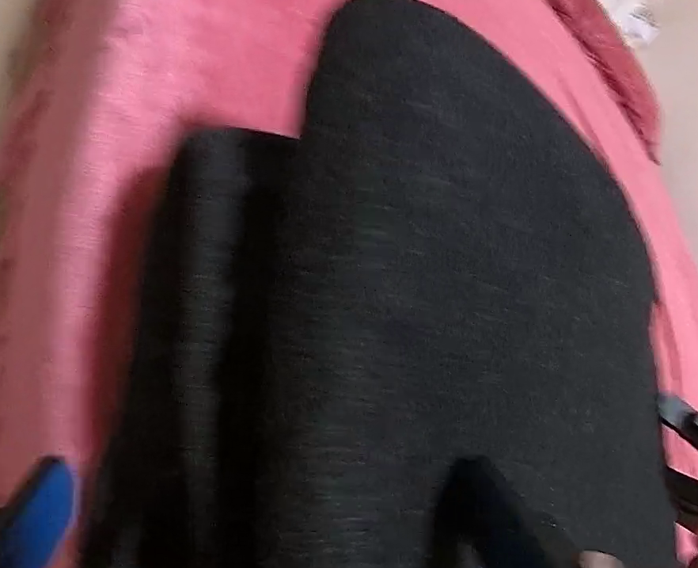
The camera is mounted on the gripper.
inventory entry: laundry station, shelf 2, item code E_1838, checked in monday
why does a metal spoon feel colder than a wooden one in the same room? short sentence metal conducts heat away from your hand faster than wood does.
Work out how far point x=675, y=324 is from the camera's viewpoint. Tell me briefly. Depth: 576 mm.
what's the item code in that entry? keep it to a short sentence the item code is E_1838.
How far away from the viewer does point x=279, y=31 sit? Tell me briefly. Looks like 210 mm.
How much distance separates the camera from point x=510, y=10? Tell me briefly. 584 mm from the camera.
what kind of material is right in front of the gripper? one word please fabric
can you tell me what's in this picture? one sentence a close-up of a folded black cloth item lying on a soft pink surface, with bits of blue and black showing at the bottom edge.
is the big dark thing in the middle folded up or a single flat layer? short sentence it looks folded over, with one layer lying on top of another.
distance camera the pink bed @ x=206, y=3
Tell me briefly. 190 mm from the camera.
